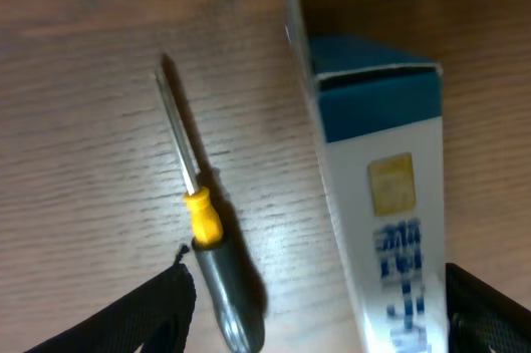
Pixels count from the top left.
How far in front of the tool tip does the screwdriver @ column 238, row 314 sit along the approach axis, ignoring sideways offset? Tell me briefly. The screwdriver @ column 238, row 314: 4.2 cm.
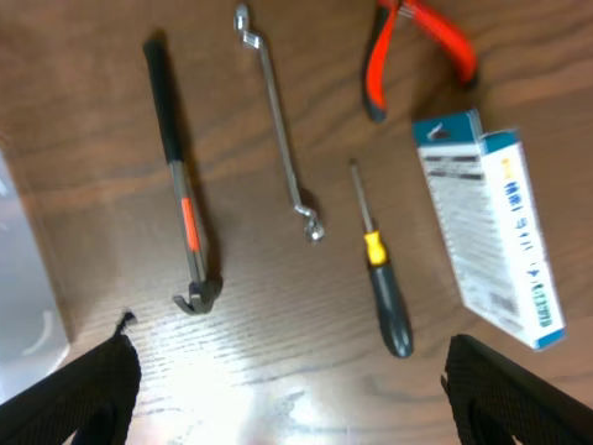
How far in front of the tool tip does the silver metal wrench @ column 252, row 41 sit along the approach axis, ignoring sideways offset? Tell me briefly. The silver metal wrench @ column 252, row 41: 22.3 cm.
